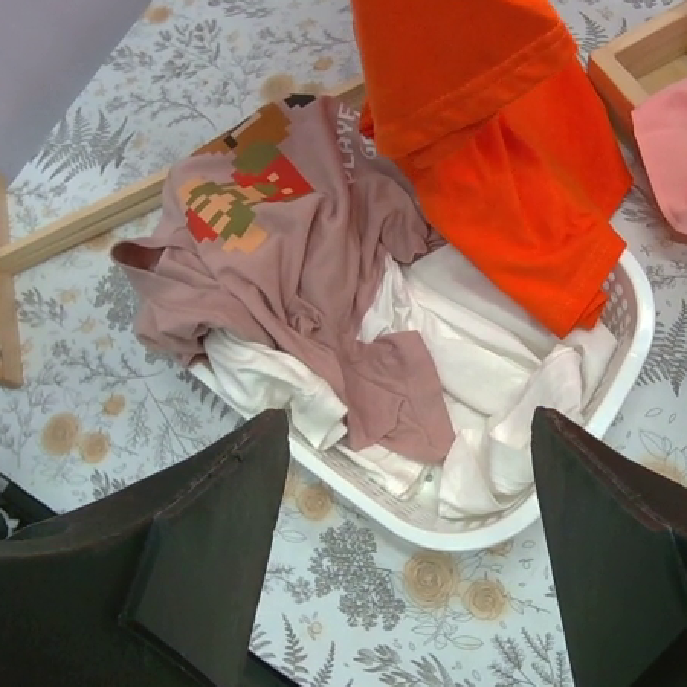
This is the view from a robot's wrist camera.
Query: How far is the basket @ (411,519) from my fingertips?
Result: 24 cm
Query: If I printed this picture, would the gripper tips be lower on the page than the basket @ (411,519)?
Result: no
